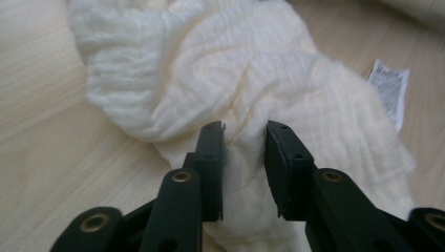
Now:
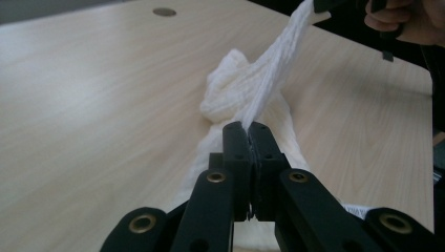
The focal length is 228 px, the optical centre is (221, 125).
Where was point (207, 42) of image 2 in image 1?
out of view
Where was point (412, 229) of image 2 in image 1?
on the gripper
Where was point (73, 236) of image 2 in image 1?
out of view
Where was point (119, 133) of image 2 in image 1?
[51, 63]
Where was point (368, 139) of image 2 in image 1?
[442, 90]
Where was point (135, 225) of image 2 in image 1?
on the gripper
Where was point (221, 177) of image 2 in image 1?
on the gripper
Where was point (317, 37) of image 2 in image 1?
out of view
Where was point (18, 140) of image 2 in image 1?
out of view
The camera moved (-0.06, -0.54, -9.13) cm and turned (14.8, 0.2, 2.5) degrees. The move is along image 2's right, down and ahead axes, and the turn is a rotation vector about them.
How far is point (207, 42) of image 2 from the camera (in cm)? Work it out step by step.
Same point in image 1: out of view, so can't triangulate
Depth ~ 40.6 cm
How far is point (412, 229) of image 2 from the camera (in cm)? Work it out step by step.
Same point in image 1: it moves with the camera, so can't triangulate
Depth ~ 5.3 cm
